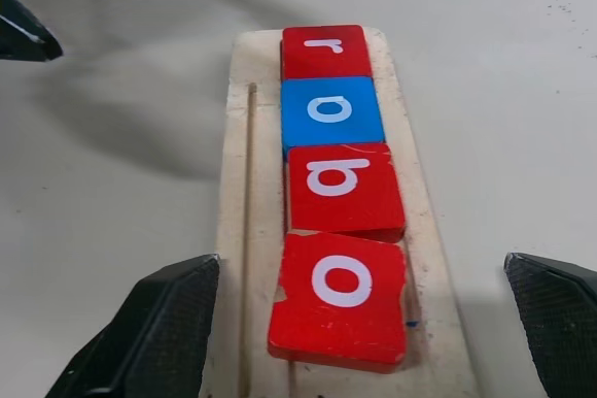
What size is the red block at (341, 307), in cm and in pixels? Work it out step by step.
True size: about 3.1 cm
Endpoints: (333, 365), (351, 237)
Apparent size = sqrt((351 - 333)^2 + (365 - 237)^2) = 129 px
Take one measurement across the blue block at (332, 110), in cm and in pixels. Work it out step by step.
True size: about 3.1 cm
Endpoints: (282, 117), (376, 105)
Apparent size = sqrt((376 - 282)^2 + (117 - 105)^2) = 95 px
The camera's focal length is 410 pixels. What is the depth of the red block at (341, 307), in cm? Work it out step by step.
Distance = focal length * true size / apparent size = 410 * 3.1 / 129 = 9.9 cm
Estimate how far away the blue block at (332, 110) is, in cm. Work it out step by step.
Distance = focal length * true size / apparent size = 410 * 3.1 / 95 = 13.4 cm
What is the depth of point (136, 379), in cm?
6.0
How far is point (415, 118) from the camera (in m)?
0.147
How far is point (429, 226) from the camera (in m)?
0.115
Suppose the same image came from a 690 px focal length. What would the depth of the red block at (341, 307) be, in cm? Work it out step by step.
Distance = focal length * true size / apparent size = 690 * 3.1 / 129 = 16.6 cm
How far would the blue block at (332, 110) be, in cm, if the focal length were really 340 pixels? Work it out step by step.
Distance = focal length * true size / apparent size = 340 * 3.1 / 95 = 11.1 cm
